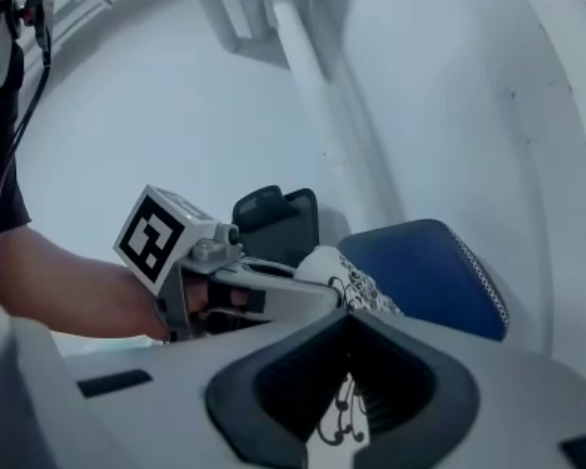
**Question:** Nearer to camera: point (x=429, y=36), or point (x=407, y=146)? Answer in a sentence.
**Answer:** When point (x=429, y=36) and point (x=407, y=146) are compared by distance to the camera, the closer is point (x=429, y=36).

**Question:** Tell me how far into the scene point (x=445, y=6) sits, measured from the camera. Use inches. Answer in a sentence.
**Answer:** From the viewpoint of this photo, point (x=445, y=6) is 8.2in away.

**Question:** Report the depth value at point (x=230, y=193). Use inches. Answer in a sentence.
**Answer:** Point (x=230, y=193) is at a depth of 52.4in.

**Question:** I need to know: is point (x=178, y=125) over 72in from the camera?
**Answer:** no

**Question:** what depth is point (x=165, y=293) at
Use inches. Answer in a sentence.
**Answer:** Point (x=165, y=293) has a depth from the camera of 6.9in.

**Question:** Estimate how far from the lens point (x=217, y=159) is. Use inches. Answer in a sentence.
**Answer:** From the look of it, point (x=217, y=159) is 51.2in from the camera.

